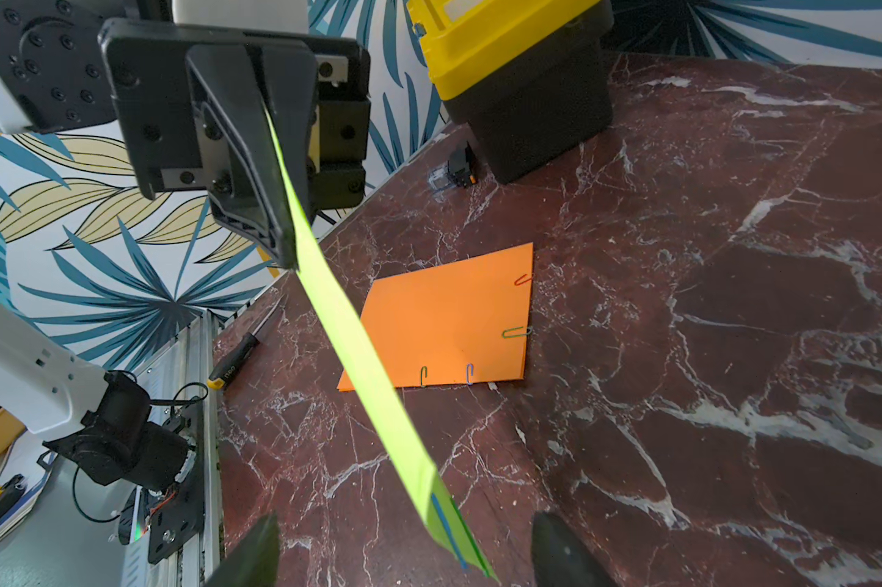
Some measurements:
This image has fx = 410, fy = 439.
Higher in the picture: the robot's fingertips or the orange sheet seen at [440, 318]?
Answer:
the orange sheet seen at [440, 318]
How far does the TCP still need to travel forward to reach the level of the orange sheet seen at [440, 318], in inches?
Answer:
12.6 in
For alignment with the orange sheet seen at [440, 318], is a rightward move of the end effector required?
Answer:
yes
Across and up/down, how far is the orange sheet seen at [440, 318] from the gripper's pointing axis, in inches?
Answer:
1.4 in to the right and 4.9 in down
